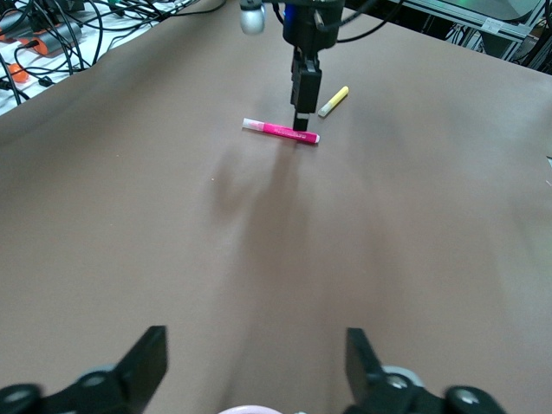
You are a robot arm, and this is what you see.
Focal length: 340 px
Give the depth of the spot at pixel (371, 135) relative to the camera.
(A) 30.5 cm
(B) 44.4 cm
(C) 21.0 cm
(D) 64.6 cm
(D) 64.6 cm
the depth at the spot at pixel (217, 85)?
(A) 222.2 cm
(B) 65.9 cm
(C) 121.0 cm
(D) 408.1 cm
(B) 65.9 cm
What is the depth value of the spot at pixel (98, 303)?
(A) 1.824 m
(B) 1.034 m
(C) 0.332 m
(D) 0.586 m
(C) 0.332 m
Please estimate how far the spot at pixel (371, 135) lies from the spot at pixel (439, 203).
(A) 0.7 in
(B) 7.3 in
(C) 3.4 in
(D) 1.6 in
(B) 7.3 in
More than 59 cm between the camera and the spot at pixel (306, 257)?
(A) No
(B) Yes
(A) No
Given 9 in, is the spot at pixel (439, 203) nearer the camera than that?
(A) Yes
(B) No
(B) No
